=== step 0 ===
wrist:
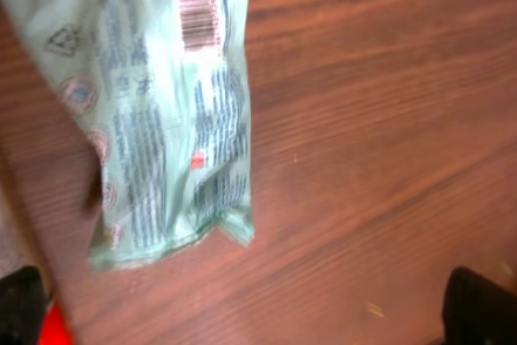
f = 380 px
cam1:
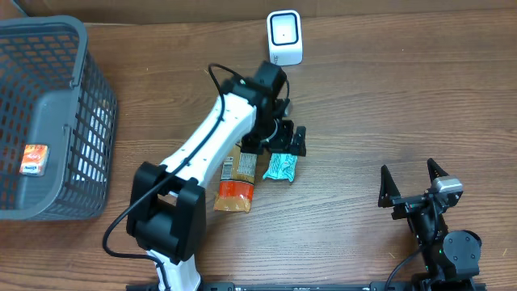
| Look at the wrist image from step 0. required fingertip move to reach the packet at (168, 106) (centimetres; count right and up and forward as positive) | [-2.6, 2.6, 6.4] |
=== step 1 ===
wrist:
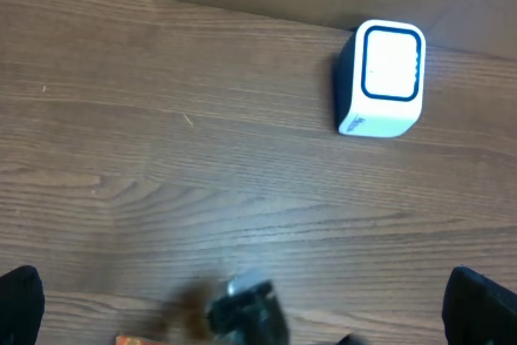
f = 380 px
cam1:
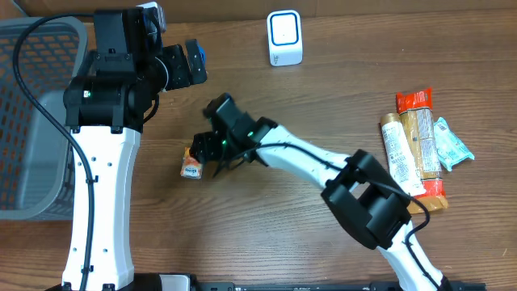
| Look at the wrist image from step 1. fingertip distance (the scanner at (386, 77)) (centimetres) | 40.8 |
